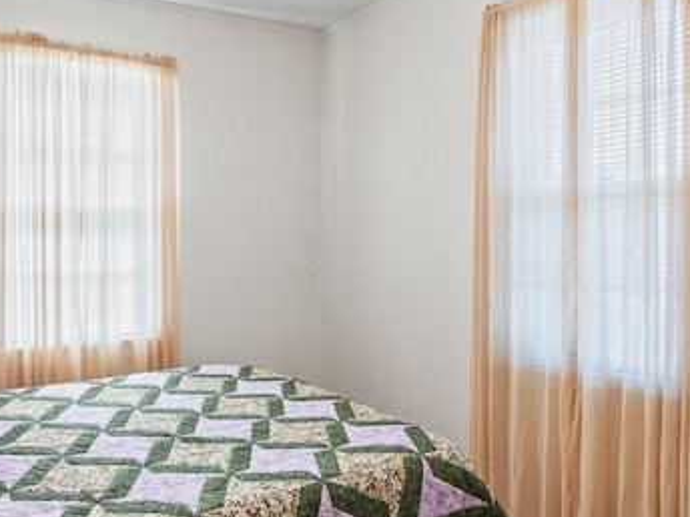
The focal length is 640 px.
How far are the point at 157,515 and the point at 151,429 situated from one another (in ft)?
2.40

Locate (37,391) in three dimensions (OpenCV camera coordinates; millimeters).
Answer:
(-1383, 599, 2730)

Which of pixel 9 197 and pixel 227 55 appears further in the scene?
pixel 227 55

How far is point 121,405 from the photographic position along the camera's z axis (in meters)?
2.58

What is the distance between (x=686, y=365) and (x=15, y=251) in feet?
9.80

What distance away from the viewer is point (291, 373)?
4.24 meters

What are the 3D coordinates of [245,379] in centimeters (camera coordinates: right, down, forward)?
(-48, 58, 302)

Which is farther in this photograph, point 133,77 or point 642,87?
point 133,77

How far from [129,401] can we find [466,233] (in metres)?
1.83

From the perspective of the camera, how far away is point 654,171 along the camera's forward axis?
2.52 m

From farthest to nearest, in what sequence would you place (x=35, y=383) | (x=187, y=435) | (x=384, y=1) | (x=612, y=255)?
(x=384, y=1)
(x=35, y=383)
(x=612, y=255)
(x=187, y=435)

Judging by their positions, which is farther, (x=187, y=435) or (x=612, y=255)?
(x=612, y=255)

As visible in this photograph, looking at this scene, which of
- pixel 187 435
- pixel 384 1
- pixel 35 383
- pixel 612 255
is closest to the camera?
pixel 187 435

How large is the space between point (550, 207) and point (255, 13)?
7.11 feet

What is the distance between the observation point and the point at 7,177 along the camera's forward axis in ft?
10.2

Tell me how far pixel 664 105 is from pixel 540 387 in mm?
1243

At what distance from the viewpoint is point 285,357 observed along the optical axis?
4.20 meters

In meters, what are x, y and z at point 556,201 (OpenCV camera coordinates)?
(0.88, -0.24, 2.90)

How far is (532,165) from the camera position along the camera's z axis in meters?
2.99

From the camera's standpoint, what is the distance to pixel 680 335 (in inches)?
96.3

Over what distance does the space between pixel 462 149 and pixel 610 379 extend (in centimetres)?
132

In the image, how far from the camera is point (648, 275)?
2.53 metres

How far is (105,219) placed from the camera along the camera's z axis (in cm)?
341
